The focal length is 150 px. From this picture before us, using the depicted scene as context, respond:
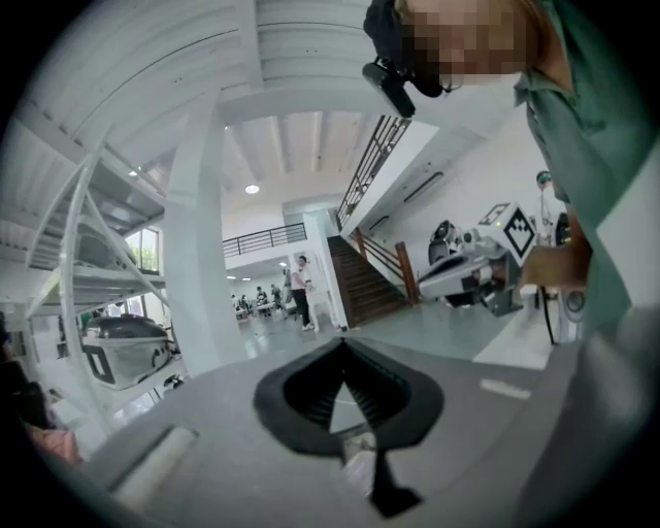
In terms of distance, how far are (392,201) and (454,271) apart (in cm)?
439.6

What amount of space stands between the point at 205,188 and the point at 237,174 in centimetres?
674.5

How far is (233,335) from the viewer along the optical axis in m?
0.684

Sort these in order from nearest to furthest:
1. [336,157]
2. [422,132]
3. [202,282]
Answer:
1. [202,282]
2. [422,132]
3. [336,157]

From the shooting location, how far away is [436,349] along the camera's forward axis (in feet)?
4.358

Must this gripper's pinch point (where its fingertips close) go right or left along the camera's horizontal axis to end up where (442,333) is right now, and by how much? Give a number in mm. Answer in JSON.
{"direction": "right", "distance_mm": 1293}

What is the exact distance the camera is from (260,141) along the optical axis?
14.644 ft

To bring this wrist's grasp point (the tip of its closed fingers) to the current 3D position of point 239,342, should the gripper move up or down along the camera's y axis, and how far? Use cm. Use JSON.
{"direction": "down", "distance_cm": 38.7}

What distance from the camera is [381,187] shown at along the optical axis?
3139 millimetres

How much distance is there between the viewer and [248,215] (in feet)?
20.482

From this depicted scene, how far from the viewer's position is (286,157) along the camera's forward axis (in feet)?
18.366

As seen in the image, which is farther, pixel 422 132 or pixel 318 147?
pixel 318 147

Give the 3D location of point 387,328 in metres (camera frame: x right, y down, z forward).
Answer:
(0.814, 1.033, 2.256)

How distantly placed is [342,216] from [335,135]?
3.303 meters

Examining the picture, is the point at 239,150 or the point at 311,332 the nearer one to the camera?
the point at 311,332

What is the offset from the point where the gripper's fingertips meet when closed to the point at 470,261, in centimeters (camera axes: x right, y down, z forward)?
(17.7, -5.5, 6.3)

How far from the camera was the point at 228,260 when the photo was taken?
6.081 metres

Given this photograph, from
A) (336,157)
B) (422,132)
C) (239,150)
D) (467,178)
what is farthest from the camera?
(336,157)

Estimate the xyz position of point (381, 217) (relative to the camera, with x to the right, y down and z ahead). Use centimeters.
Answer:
(151.6, -150.1, 491.3)

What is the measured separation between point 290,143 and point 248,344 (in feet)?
21.933

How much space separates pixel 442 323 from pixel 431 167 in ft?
9.885

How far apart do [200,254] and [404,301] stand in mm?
3391

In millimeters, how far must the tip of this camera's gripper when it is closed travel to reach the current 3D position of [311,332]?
3160

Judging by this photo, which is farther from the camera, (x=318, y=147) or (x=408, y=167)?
(x=318, y=147)

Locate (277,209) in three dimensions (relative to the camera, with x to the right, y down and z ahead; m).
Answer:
(-2.535, -2.341, 6.482)

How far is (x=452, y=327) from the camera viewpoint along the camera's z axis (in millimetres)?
1607

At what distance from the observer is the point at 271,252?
6311 mm
